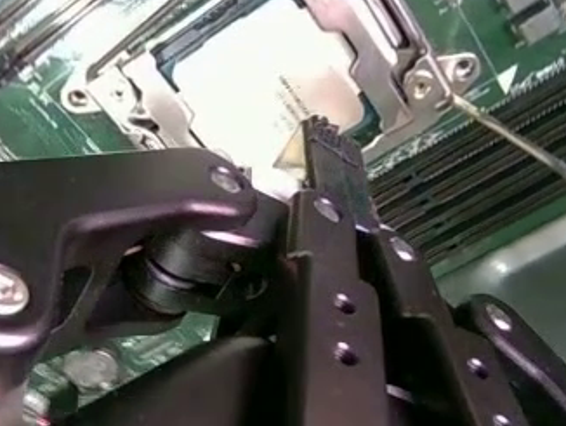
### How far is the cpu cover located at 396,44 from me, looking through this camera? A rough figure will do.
7 inches.

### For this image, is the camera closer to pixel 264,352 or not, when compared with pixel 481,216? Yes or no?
Yes.

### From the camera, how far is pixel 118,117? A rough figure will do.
8 inches.

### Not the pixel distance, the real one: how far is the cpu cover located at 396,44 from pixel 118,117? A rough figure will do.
3 inches.

